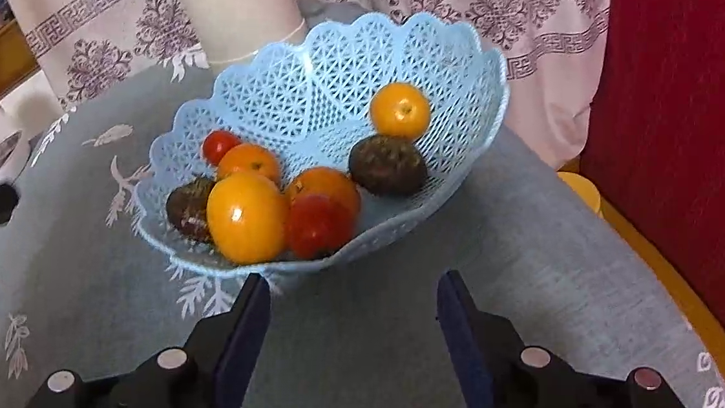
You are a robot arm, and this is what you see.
1. Is the dark brown fruit at x=388, y=165 located up or down from the light blue lattice basket at x=301, y=101, as seen in the picture?
down
2. To get to the red tomato at x=319, y=229, what vertical direction in the photo does the dark brown fruit at x=388, y=165 need to move in?
down
3. When the light blue lattice basket at x=301, y=101 is moved over to the red tomato at x=319, y=229, does it end up farther from the camera or closer to it?
closer
4. Estimate the width of the dark brown fruit at x=388, y=165: is it above 6.5 centimetres?
no
5. Thinking about the light blue lattice basket at x=301, y=101, would the dark brown fruit at x=388, y=165 need to go farther away from the camera or closer to the camera to end up in the same spot?
farther
